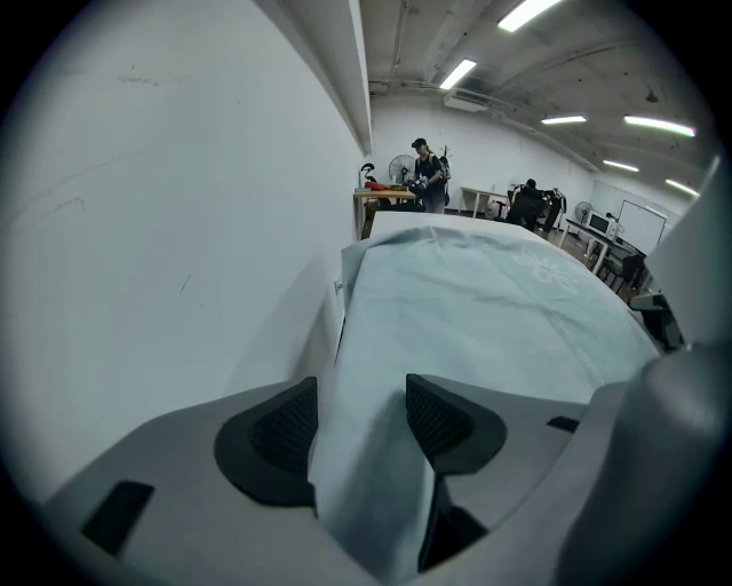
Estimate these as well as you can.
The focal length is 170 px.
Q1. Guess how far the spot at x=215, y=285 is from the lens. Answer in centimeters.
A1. 17.5

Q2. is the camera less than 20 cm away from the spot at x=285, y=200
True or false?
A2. False

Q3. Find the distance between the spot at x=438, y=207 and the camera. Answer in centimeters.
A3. 242.9

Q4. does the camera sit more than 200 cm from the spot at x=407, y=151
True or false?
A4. True

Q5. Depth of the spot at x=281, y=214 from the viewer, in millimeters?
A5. 334

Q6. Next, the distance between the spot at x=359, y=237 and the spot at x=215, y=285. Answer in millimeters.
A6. 2231

